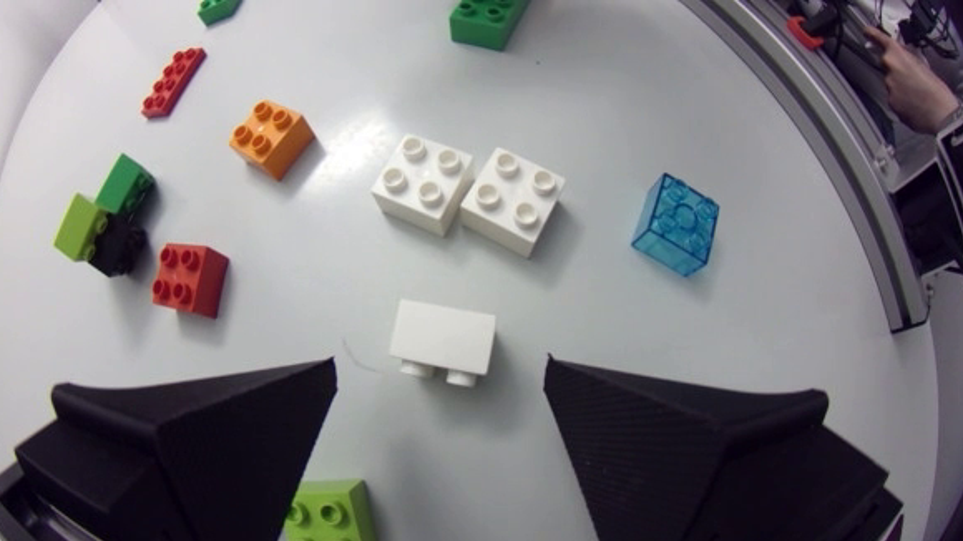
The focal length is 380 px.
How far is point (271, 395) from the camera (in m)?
0.071
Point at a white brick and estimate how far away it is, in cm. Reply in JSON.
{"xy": [442, 339], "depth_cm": 11.6}
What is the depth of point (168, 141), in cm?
19.9
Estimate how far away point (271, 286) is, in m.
0.161
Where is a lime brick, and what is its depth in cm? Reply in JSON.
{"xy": [331, 523], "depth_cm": 11.0}
